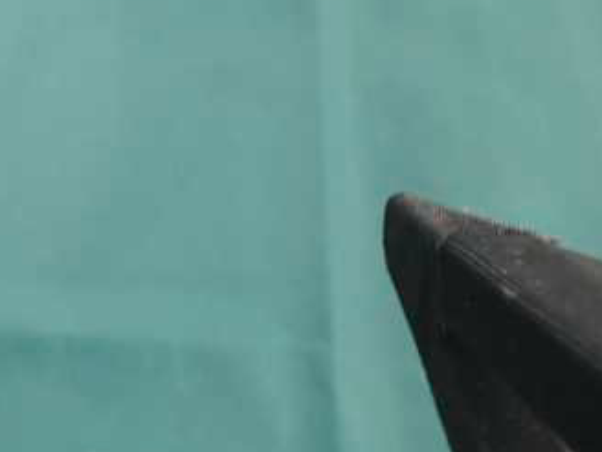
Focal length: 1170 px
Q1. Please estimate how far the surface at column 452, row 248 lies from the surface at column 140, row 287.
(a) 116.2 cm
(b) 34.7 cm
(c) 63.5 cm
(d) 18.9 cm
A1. (b)

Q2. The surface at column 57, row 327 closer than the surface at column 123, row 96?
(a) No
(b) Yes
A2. (b)

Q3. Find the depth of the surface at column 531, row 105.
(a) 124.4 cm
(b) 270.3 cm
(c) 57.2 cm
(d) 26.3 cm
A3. (c)

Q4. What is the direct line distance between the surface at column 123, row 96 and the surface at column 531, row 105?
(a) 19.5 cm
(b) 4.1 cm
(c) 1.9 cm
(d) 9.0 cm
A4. (a)

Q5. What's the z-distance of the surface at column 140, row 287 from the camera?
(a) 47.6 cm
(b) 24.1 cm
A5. (a)

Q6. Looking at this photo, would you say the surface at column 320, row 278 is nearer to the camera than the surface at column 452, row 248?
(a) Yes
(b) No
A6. (b)

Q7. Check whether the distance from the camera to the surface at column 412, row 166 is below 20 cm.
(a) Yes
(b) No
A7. (b)

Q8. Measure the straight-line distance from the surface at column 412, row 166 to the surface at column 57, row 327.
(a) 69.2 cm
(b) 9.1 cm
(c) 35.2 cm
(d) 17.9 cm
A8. (d)

